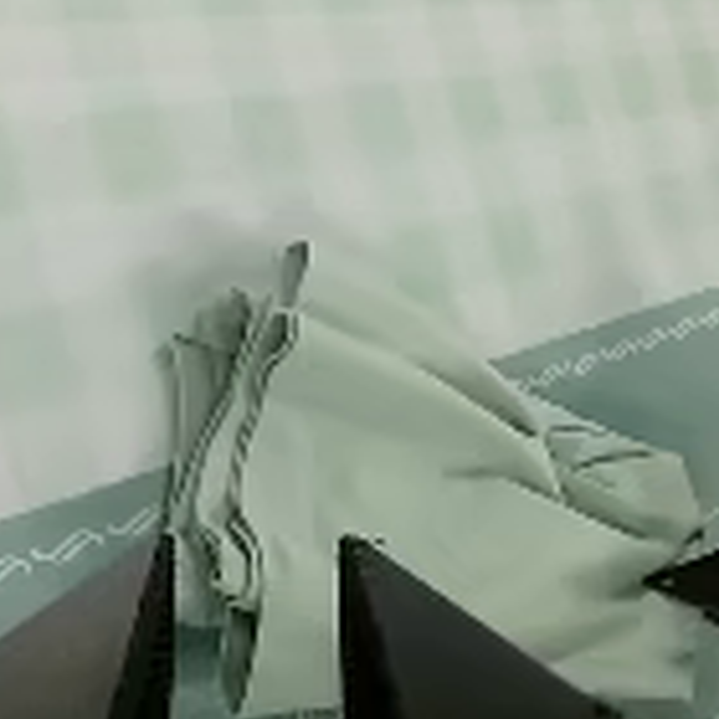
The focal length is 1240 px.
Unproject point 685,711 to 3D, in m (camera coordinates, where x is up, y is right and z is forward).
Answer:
(-0.203, 0.187, 0.719)

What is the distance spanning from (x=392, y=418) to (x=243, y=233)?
11.9 centimetres

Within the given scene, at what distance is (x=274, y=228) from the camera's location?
58.9cm

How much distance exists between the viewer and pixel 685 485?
720 millimetres

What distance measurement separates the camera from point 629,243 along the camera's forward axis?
0.774 metres

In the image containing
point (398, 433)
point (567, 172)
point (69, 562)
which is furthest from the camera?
point (567, 172)

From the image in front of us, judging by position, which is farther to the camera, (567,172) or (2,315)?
(567,172)

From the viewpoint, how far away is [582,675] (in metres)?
0.664

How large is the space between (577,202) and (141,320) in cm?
32.2

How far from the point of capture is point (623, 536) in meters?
0.679

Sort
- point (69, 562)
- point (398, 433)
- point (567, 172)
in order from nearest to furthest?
point (69, 562)
point (398, 433)
point (567, 172)

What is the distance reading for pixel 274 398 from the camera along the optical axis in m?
0.569

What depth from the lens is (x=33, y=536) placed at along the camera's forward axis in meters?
0.476

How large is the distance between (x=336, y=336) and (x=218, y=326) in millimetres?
67

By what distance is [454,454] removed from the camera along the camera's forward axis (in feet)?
2.089

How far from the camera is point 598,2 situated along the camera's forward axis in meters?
0.802

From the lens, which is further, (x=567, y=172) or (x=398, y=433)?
(x=567, y=172)

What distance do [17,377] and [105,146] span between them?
0.115 m

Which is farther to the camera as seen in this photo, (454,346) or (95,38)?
(454,346)

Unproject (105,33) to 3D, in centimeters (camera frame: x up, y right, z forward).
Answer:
(14.5, -11.3, 54.6)

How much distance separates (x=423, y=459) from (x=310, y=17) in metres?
0.232

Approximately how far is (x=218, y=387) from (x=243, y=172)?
0.352 ft

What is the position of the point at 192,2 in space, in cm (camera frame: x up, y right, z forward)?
(16.9, -7.9, 58.3)
